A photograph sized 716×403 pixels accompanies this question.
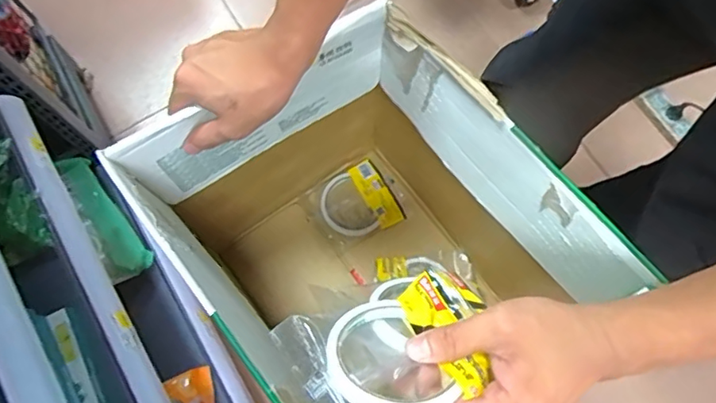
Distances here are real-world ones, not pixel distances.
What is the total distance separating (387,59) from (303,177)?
25.1 centimetres

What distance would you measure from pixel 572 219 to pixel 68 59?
1.340 m

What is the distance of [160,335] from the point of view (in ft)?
3.468

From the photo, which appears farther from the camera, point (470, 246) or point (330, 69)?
point (470, 246)

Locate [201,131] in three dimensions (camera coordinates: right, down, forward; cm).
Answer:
(-13.3, -5.9, 47.2)

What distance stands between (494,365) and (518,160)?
18.8cm

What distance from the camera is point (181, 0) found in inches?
64.47

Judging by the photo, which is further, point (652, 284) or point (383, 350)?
point (652, 284)

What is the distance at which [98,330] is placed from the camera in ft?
2.421

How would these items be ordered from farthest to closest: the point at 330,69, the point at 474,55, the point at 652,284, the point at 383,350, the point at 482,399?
the point at 474,55
the point at 330,69
the point at 652,284
the point at 383,350
the point at 482,399

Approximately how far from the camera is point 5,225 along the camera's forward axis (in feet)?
2.407

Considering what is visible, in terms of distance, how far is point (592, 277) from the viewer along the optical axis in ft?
1.562

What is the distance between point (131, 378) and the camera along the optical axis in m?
0.740

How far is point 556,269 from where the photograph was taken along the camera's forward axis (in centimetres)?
52.5

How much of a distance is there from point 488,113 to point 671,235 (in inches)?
14.74

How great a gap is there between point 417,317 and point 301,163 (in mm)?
376

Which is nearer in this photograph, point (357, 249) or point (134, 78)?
point (357, 249)

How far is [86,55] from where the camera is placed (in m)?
1.483

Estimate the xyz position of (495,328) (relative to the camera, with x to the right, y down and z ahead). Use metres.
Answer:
(0.084, 0.077, 0.340)

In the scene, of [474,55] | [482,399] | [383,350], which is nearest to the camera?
[482,399]

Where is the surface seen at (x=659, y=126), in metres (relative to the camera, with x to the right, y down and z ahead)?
(0.710, -0.177, 1.315)

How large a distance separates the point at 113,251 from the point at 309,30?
757mm

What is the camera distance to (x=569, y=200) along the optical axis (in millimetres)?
445
